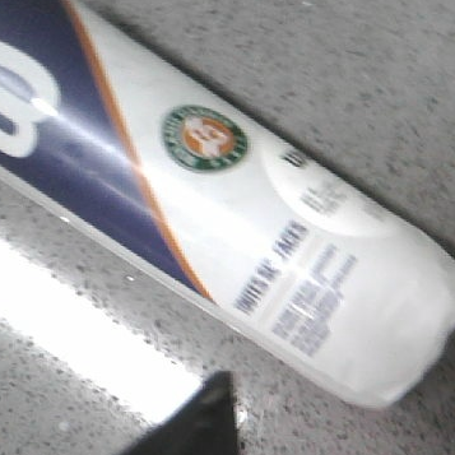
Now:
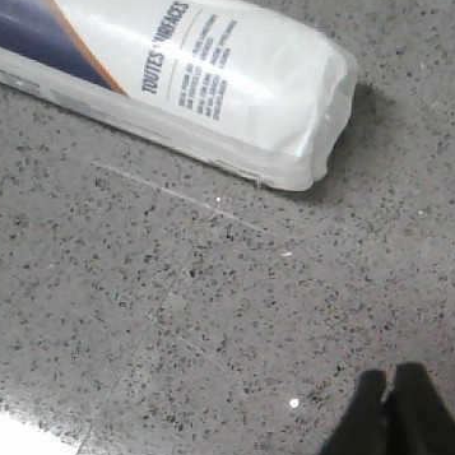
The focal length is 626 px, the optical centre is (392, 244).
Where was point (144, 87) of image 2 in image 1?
[237, 306]
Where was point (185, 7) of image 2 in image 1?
[302, 231]
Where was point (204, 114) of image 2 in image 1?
[298, 347]
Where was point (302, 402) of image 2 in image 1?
out of view
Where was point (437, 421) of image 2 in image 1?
on the gripper
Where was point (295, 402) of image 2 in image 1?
out of view
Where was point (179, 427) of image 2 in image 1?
out of view
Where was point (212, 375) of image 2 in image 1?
out of view
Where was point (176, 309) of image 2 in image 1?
out of view
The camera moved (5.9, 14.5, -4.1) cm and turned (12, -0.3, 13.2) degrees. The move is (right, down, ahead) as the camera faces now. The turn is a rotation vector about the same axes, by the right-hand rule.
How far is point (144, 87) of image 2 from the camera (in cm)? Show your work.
Match in image 1: (237, 306)
Lens distortion: small
With the camera's turn undone = (237, 306) rotated by (-12, 0.3, -13.2) degrees = (267, 478)
Parallax in y = 478 − 87 = 391 px
Pixels from centre = 478 − 244 = 234 px
Depth = (focal length × move down − pixels from centre × move ahead) / parallax = (626 × 14.5 − 234 × (-4.1)) / 391 = (9077 − (-959.4)) / 391 = 10036.4 / 391 = 25.7 cm
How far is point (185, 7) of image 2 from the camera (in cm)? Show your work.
Match in image 1: (302, 231)
Lens distortion: small
With the camera's turn undone = (302, 231) rotated by (-12, 0.3, -13.2) degrees = (318, 384)
Parallax in y = 384 − 7 = 377 px
Pixels from centre = 384 − 244 = 140 px
Depth = (focal length × move down − pixels from centre × move ahead) / parallax = (626 × 14.5 − 140 × (-4.1)) / 377 = (9077 − (-574)) / 377 = 9651 / 377 = 25.6 cm
